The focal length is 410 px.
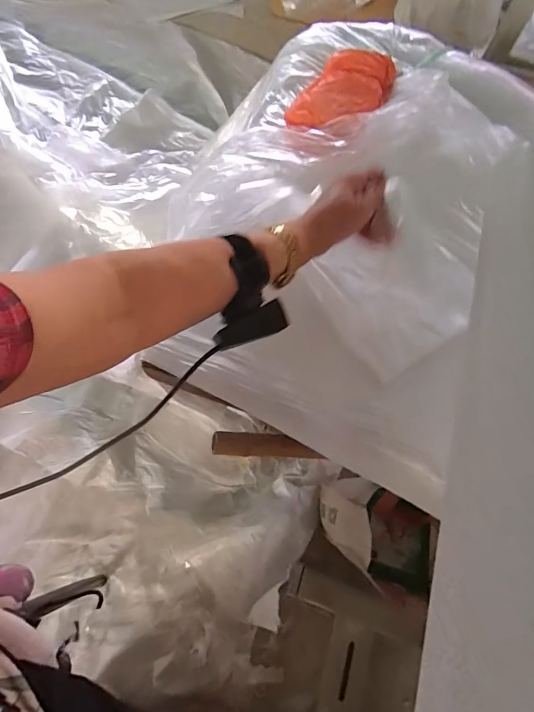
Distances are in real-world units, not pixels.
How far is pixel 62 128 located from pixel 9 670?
3.725ft

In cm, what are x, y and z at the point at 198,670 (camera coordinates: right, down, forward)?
(-11.6, 51.0, 70.7)

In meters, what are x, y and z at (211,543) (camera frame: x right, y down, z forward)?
(-0.102, 0.331, 0.756)

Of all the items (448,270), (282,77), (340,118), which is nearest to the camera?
(448,270)

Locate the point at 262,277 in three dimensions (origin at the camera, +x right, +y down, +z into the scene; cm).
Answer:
(-0.6, -6.9, 35.5)

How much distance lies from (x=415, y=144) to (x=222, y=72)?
1.05 metres

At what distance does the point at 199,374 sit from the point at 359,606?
1.629ft

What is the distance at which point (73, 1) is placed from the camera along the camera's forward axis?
1.30 metres

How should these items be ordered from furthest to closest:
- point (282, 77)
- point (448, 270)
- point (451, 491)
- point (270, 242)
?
point (282, 77), point (448, 270), point (270, 242), point (451, 491)

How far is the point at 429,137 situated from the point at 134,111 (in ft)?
2.89

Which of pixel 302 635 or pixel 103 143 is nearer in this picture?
pixel 302 635

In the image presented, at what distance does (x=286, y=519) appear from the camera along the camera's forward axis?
780 millimetres

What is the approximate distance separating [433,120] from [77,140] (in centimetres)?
87.2

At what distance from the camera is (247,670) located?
2.331 feet

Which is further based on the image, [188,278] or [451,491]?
[188,278]

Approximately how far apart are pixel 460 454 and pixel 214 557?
0.65 metres

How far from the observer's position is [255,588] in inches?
29.82

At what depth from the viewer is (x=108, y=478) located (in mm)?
803

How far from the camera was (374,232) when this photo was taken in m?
0.42

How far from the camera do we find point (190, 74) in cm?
118.6

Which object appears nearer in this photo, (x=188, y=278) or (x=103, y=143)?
(x=188, y=278)

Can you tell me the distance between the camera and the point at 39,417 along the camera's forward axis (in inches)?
32.80

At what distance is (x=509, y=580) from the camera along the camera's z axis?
0.636 feet
